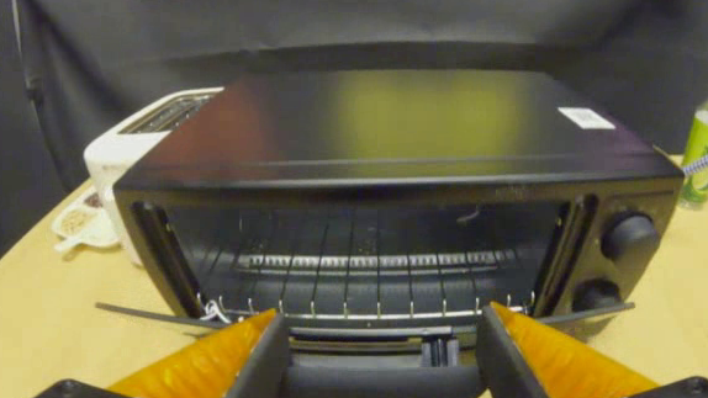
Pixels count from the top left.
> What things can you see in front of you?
I can see a toaster oven, a pop-up toaster, a small dish with food in it and part of a green bottle on a table.
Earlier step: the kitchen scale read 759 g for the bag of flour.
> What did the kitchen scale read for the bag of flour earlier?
759 g.
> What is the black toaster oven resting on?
The light-colored tabletop.
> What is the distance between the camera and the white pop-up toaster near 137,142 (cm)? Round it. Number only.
31
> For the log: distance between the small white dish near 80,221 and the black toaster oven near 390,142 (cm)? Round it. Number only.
43
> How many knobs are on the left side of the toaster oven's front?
None; the knobs are on the right.
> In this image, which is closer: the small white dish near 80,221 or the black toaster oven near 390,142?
black toaster oven
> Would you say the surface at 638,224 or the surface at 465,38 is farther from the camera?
surface at 465,38
